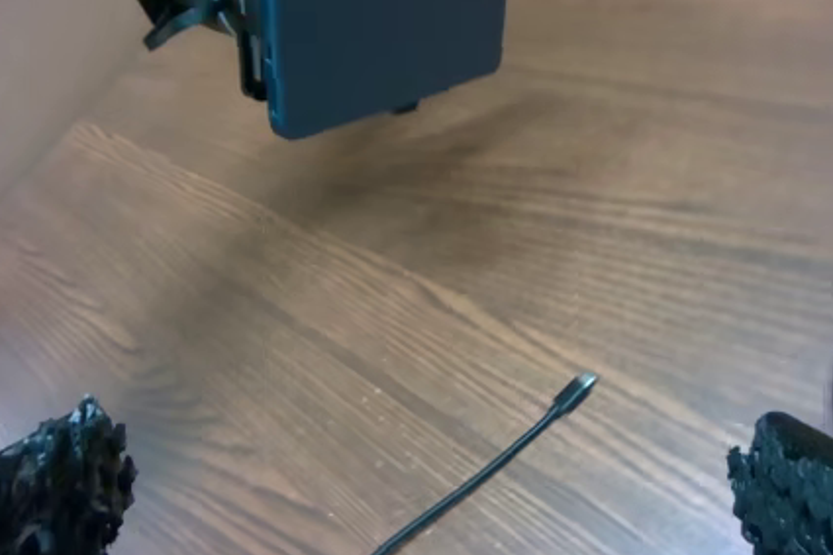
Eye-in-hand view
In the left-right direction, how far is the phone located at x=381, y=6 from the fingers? I'd say 2.8 cm to the left.
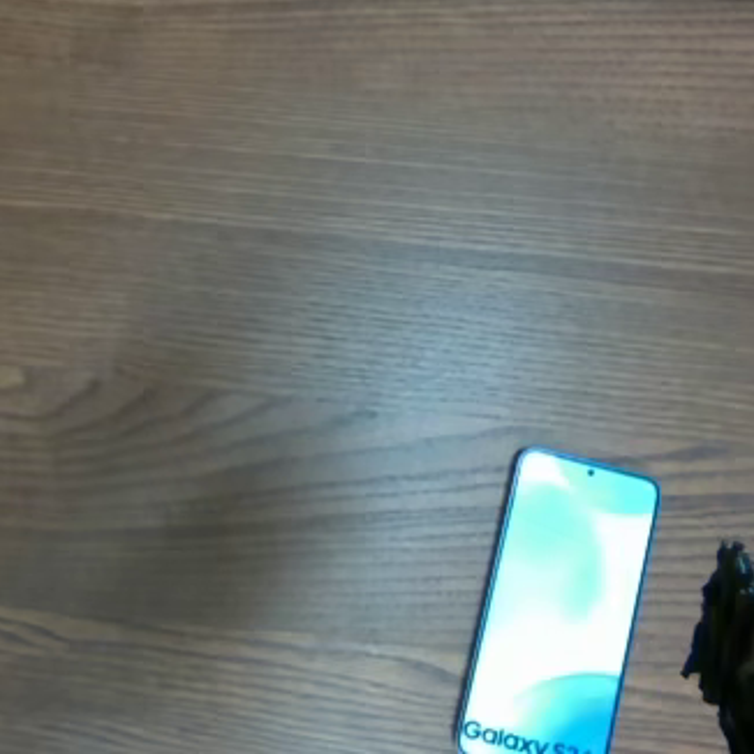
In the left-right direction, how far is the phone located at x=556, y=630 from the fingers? I'd say 13.3 cm to the right.
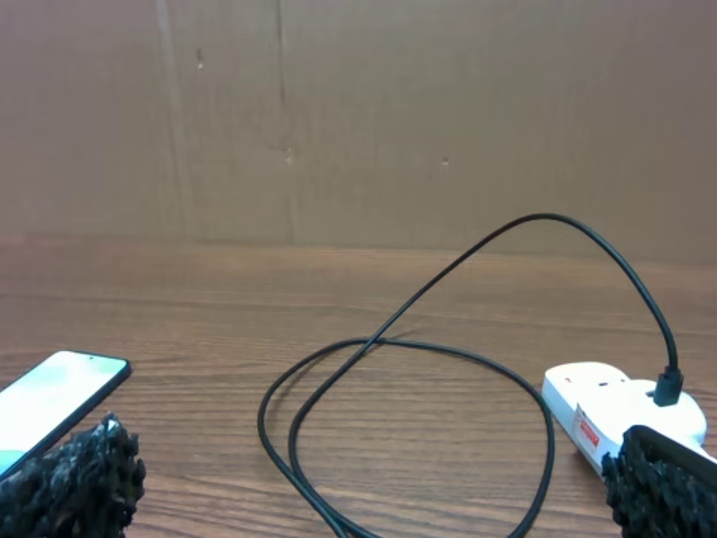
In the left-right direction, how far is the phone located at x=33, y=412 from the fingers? I'd say 25.4 cm to the left.
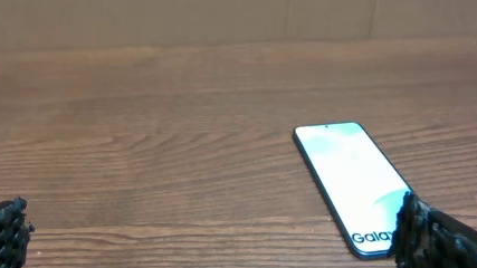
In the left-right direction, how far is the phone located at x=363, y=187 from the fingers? I'd say 14.2 cm to the right.
